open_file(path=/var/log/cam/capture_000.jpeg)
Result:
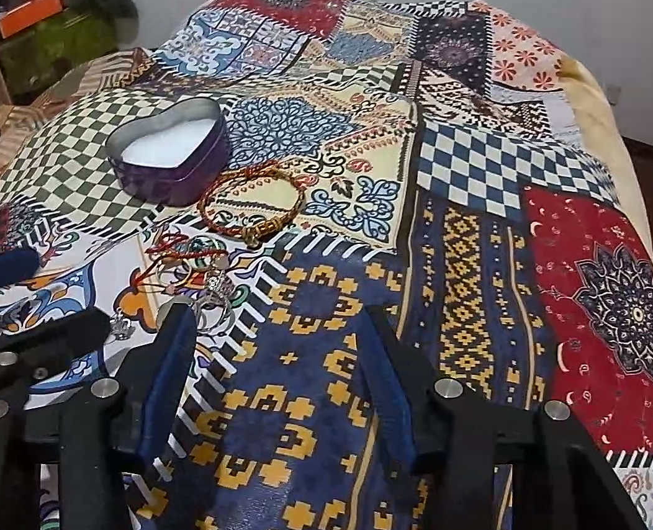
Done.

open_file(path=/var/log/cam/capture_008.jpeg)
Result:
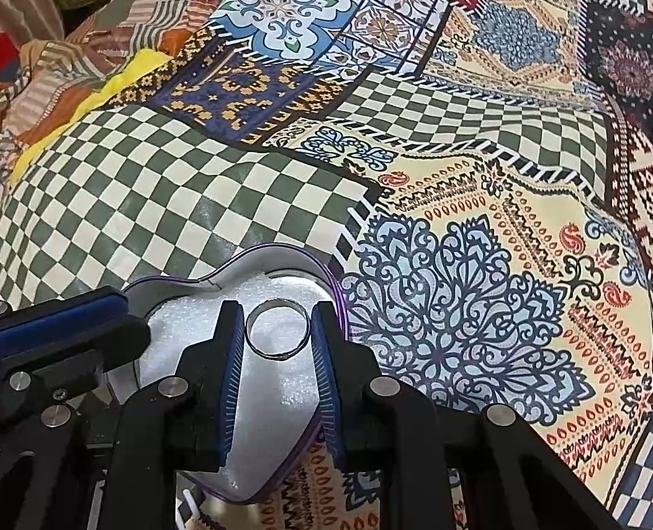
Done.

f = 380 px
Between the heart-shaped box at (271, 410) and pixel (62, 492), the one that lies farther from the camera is the heart-shaped box at (271, 410).
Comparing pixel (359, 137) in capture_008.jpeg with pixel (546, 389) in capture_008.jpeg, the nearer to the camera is pixel (546, 389) in capture_008.jpeg.
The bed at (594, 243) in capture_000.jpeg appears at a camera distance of 23.4 cm.
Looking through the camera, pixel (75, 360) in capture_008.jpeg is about 9.5 cm away.
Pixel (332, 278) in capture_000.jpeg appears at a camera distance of 18.2 cm.
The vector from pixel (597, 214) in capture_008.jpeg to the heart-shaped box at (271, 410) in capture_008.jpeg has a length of 19.8 cm.
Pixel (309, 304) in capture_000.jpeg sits 17.1 cm from the camera.
